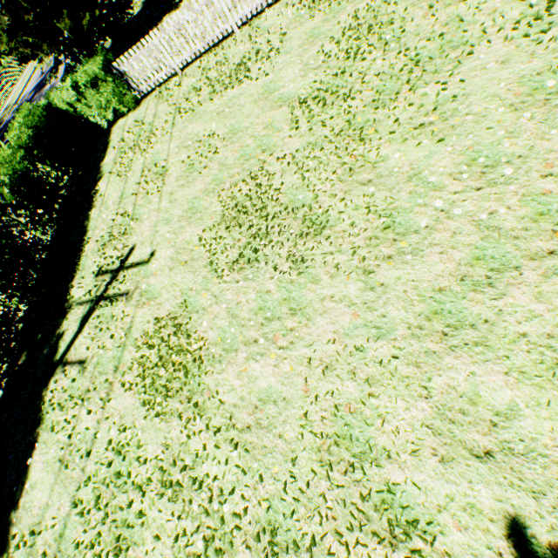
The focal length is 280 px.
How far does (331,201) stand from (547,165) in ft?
9.51

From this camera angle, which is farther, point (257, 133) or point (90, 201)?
point (90, 201)

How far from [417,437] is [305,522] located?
1.65 meters

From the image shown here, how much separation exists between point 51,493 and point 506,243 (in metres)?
8.50

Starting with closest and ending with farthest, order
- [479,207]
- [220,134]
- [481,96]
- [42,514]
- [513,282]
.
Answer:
[513,282]
[479,207]
[481,96]
[42,514]
[220,134]

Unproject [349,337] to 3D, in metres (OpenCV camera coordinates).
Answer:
(0.97, 0.82, 3.88)

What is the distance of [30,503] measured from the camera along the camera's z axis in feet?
17.3

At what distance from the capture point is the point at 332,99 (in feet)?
19.9

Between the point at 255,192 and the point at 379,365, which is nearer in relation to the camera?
the point at 379,365

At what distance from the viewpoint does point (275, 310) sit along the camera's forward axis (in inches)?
181

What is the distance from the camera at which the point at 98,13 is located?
11938 mm

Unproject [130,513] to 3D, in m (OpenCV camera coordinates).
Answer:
(-2.29, 3.62, 4.30)

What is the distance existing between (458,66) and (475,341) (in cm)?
483

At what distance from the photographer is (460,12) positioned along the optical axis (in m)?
5.41

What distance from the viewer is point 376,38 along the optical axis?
6219mm

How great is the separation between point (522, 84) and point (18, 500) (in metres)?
11.5

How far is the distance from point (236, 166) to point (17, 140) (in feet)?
28.3

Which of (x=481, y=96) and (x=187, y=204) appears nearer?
(x=481, y=96)

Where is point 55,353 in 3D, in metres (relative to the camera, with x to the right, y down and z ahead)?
(-5.50, 1.83, 6.86)

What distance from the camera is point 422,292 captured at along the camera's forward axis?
3.71m

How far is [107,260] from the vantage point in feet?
24.6

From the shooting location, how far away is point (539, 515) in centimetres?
253

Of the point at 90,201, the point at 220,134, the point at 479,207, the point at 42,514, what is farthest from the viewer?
the point at 90,201
